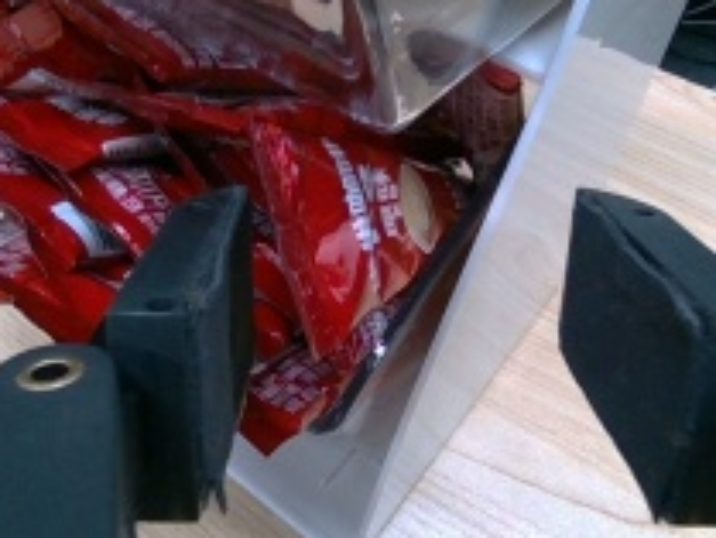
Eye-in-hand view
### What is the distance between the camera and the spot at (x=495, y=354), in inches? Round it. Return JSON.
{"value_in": 8}

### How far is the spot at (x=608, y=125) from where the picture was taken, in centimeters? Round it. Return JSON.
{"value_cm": 18}

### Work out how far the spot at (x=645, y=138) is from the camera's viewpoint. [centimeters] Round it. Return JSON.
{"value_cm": 33}

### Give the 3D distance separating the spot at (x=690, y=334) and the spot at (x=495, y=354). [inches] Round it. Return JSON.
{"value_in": 5}

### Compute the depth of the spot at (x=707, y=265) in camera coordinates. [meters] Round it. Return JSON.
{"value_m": 0.08}

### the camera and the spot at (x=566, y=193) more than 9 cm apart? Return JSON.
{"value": true}

